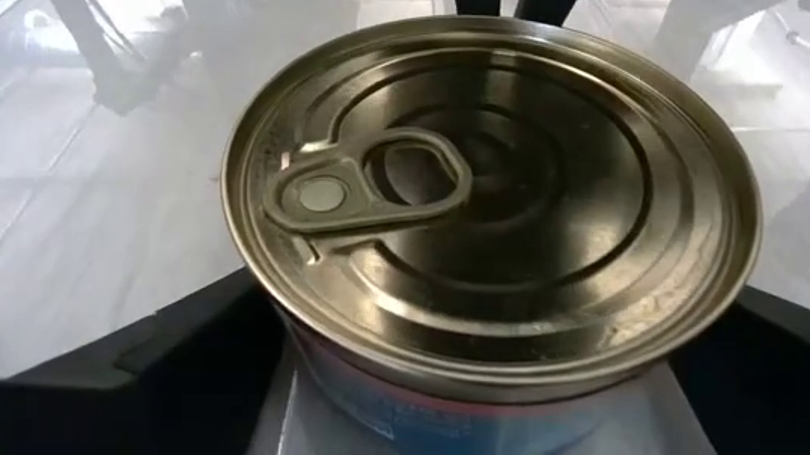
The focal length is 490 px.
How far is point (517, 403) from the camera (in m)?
0.062
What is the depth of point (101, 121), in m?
0.145
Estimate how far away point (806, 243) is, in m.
0.129
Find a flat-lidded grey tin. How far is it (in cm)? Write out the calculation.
Pixel: (491, 190)
Edges: (226, 210), (759, 210)
Size in pixels = 759 - 226 = 533 px
Actual size ~ 8.1 cm
Distance = focal length * actual size / size in pixels = 490 * 8.1 / 533 = 7.4 cm
